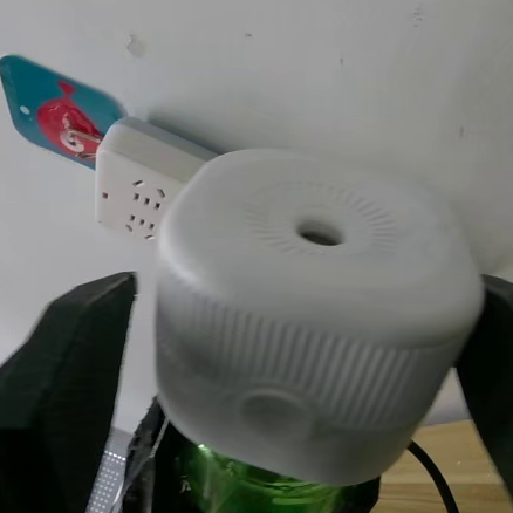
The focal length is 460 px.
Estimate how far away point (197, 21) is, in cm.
20.5
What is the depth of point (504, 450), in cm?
7.4
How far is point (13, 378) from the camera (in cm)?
6.3
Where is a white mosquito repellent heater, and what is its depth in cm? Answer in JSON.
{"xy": [315, 308], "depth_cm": 6.8}
